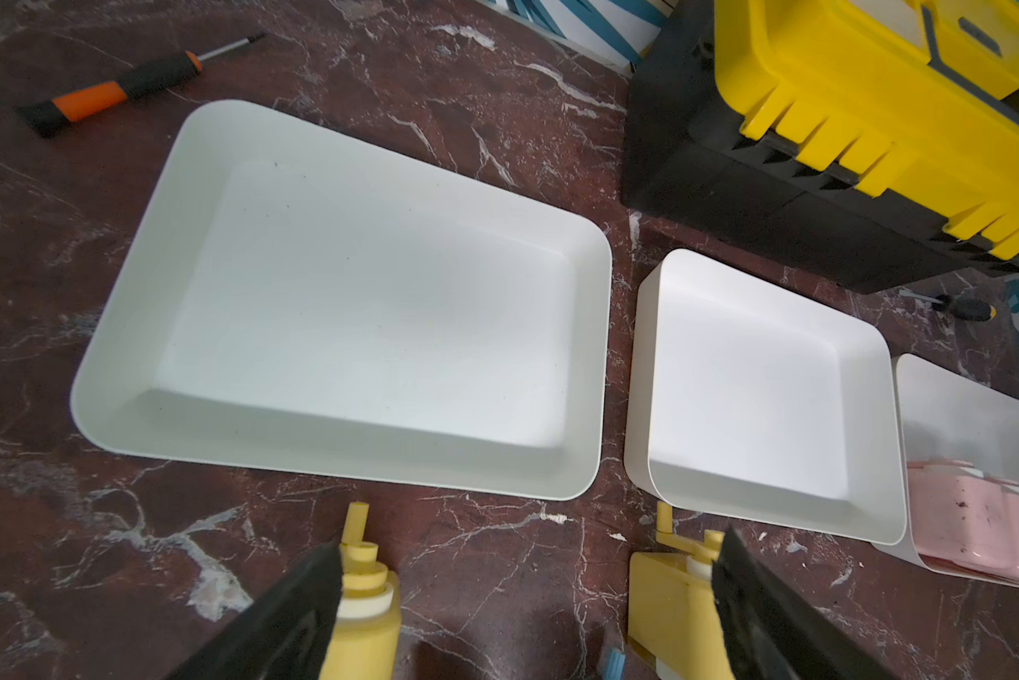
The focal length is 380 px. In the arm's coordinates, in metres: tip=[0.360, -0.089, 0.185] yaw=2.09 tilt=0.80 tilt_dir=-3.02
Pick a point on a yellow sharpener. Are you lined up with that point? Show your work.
Yellow sharpener: pixel (676, 638)
Going straight down, the gripper lands at: (428, 491)
Gap right in the picture ≈ 0.140 m
Gap up in the picture ≈ -0.078 m
Picture right, in the arm's axes = (cos(yaw), sin(yaw)) = (cos(2.09), sin(2.09)) = (-0.496, 0.868)
Picture up, in the arm's axes = (-sin(yaw), cos(yaw)) = (-0.868, -0.496)
Move = gap right · picture right + gap up · picture up = 0.140 · (-0.496, 0.868) + (-0.078) · (-0.868, -0.496) = (-0.002, 0.160) m
Goal = tip + move = (0.360, -0.089) + (-0.002, 0.160) = (0.358, 0.071) m
Length of the move = √((-0.002)² + 0.160²) = 0.160 m
Lined up (within 0.02 m)? 0.160 ≥ 0.02, so no
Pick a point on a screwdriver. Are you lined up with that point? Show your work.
Screwdriver: pixel (171, 69)
Going straight down, the gripper lands at: (428, 491)
Gap right in the picture ≈ -0.175 m
Gap up in the picture ≈ 0.243 m
Picture right, in the arm's axes = (cos(yaw), sin(yaw)) = (cos(2.09), sin(2.09)) = (-0.496, 0.868)
Picture up, in the arm's axes = (-sin(yaw), cos(yaw)) = (-0.868, -0.496)
Move = gap right · picture right + gap up · picture up = -0.175 · (-0.496, 0.868) + 0.243 · (-0.868, -0.496) = (-0.124, -0.272) m
Goal = tip + move = (0.360, -0.089) + (-0.124, -0.272) = (0.236, -0.361) m
Length of the move = √((-0.124)² + (-0.272)²) = 0.299 m
Lined up (within 0.02 m)? 0.299 ≥ 0.02, so no
